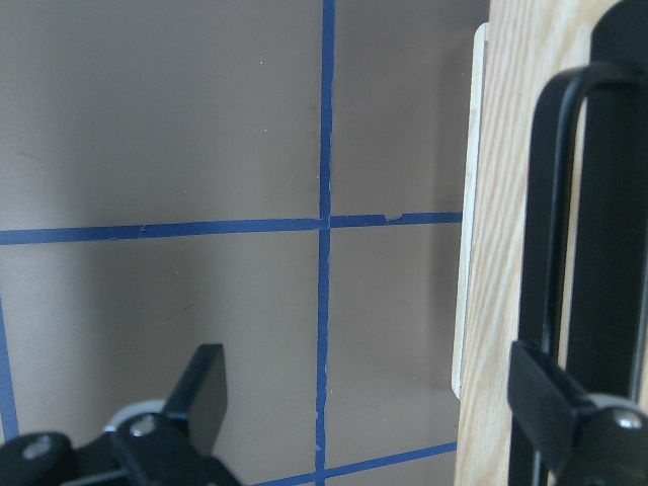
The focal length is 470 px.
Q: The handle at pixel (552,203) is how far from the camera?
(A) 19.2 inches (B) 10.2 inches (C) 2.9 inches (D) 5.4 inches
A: D
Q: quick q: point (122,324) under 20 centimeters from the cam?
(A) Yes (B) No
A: B
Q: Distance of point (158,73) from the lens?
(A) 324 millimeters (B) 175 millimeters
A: A
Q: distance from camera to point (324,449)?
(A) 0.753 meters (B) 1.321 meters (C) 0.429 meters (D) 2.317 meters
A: C
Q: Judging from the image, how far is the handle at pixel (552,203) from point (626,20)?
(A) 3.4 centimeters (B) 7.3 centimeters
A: B
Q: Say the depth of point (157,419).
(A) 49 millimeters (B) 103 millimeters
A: B
